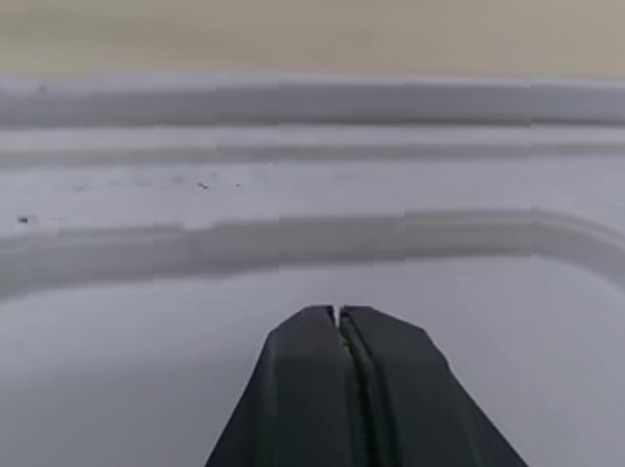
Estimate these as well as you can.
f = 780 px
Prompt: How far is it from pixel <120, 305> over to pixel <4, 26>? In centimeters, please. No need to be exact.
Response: 5 centimetres

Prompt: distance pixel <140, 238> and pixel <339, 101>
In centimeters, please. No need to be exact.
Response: 4 centimetres

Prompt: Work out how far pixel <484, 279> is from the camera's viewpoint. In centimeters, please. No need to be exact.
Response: 12 centimetres

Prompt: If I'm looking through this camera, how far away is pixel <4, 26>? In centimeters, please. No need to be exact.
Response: 12 centimetres

